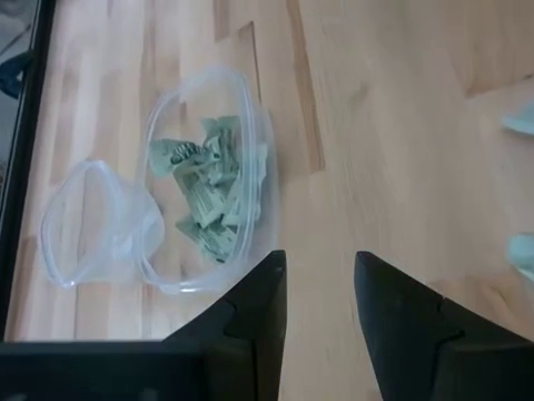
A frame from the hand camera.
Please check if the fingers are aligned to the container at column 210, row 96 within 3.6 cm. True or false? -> False.
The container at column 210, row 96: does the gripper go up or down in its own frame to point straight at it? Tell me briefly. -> It's up in the gripper's frame.
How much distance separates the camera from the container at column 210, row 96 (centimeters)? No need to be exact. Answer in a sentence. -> In this image, the depth of the container at column 210, row 96 is roughly 31 cm.
